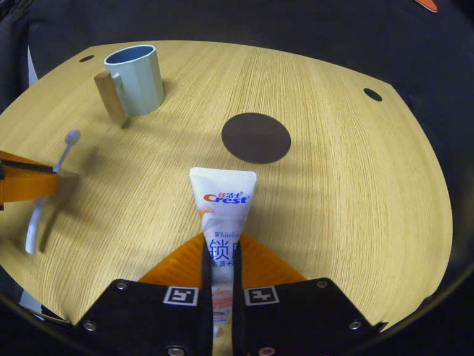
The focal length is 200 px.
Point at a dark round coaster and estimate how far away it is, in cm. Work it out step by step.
Pixel: (257, 138)
Endpoints: (222, 138), (290, 138)
Size in pixels = 290 − 222 = 68 px
Actual size ≈ 8.8 cm
Depth = focal length × actual size ÷ size in pixels = 200 × 8.8 ÷ 68 = 25.9 cm
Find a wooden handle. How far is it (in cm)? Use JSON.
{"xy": [103, 80], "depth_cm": 17.7}
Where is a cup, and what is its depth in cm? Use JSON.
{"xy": [130, 63], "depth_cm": 20.3}
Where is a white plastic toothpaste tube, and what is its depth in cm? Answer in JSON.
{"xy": [224, 187], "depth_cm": 13.1}
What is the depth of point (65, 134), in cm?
24.6
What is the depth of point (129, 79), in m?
0.219
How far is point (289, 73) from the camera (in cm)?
37.5
